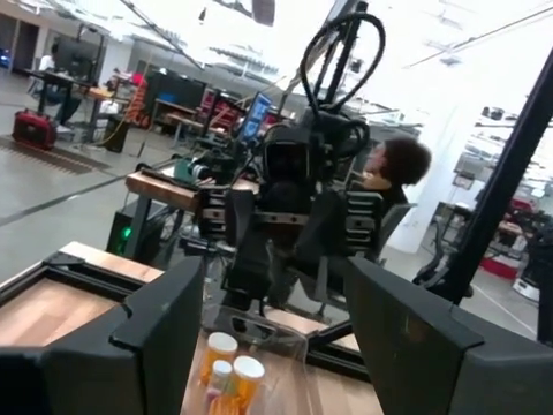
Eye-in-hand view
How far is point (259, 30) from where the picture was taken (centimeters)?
507.7 centimeters
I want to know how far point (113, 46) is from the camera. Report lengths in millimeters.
5213 millimeters
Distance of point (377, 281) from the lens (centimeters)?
9.0 centimeters
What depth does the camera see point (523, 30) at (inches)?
184.8 inches
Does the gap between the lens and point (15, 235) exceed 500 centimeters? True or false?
false
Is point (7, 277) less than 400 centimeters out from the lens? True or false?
true
